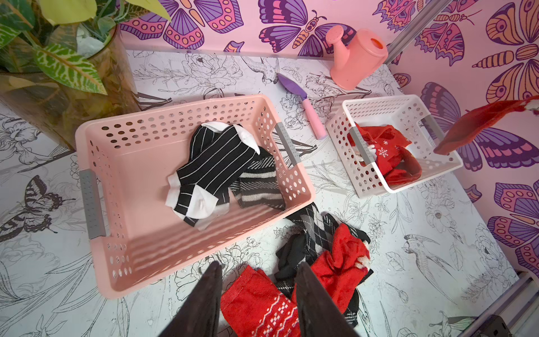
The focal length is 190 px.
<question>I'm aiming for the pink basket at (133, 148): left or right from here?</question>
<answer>left</answer>
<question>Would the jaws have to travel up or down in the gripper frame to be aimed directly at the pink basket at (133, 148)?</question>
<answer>down</answer>
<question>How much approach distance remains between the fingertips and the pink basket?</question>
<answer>24.2 cm</answer>
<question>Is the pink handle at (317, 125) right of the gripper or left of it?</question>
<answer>right</answer>
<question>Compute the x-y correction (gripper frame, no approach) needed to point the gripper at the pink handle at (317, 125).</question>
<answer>13.9 cm to the right; 3.9 cm down</answer>
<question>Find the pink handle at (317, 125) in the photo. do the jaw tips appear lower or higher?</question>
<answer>lower</answer>
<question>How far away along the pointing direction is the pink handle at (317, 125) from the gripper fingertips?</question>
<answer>38.8 cm</answer>
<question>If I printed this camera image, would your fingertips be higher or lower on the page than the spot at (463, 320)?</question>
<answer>higher</answer>
